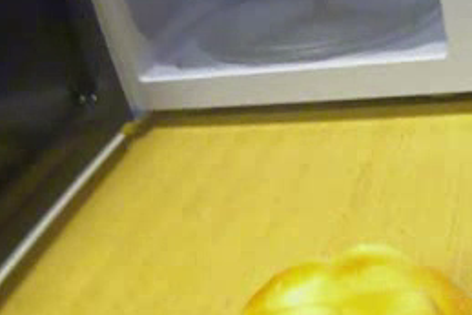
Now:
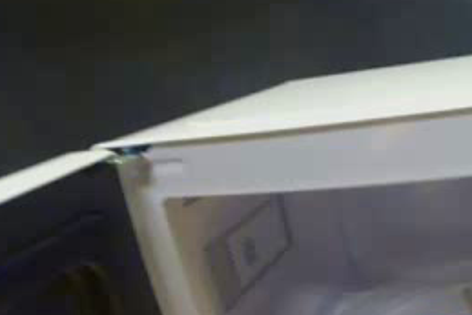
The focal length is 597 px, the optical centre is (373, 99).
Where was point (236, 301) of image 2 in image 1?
out of view
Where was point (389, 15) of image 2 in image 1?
out of view
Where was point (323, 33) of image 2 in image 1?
out of view
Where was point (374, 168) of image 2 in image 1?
out of view
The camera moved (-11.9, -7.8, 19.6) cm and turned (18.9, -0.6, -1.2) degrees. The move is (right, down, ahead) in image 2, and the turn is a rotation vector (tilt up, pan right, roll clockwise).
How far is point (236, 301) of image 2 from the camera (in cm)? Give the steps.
Same point in image 1: out of view, so can't triangulate
Estimated depth ≈ 28.4 cm
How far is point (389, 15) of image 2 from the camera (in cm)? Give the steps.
Same point in image 1: out of view, so can't triangulate
Estimated depth ≈ 54.9 cm
